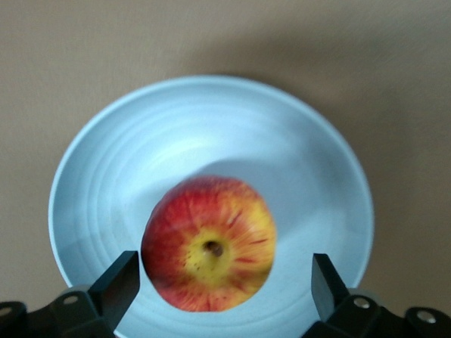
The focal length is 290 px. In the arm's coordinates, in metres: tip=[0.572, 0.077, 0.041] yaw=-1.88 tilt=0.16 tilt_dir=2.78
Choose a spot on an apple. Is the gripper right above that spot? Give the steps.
Apple: at (209, 241)
Spot straight below the gripper: (226, 270)
Offset right in the picture ~ -0.006 m
Offset up in the picture ~ 0.028 m
Picture right, in the arm's axes = (cos(yaw), sin(yaw)) = (cos(-1.88), sin(-1.88)) = (-0.304, -0.953)
Picture up, in the arm's axes = (-sin(yaw), cos(yaw)) = (0.953, -0.304)
Move = offset right * picture right + offset up * picture up = -0.006 * (-0.304, -0.953) + 0.028 * (0.953, -0.304) = (0.029, -0.003) m
Goal = tip + move = (0.572, 0.077) + (0.029, -0.003) = (0.601, 0.074) m
Distance to move = sqrt(0.029**2 + (-0.003)**2) = 0.029 m
Lined up (within 0.02 m)? 0.029 >= 0.02, so no
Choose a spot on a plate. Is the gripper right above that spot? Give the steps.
Plate: at (303, 165)
Spot straight below the gripper: (226, 270)
Offset right in the picture ~ 0.048 m
Offset up in the picture ~ 0.051 m
Picture right, in the arm's axes = (cos(yaw), sin(yaw)) = (cos(-1.88), sin(-1.88)) = (-0.304, -0.953)
Picture up, in the arm's axes = (-sin(yaw), cos(yaw)) = (0.953, -0.304)
Move = offset right * picture right + offset up * picture up = 0.048 * (-0.304, -0.953) + 0.051 * (0.953, -0.304) = (0.034, -0.061) m
Goal = tip + move = (0.572, 0.077) + (0.034, -0.061) = (0.606, 0.016) m
Distance to move = sqrt(0.034**2 + (-0.061)**2) = 0.070 m
Lined up (within 0.02 m)? 0.070 >= 0.02, so no
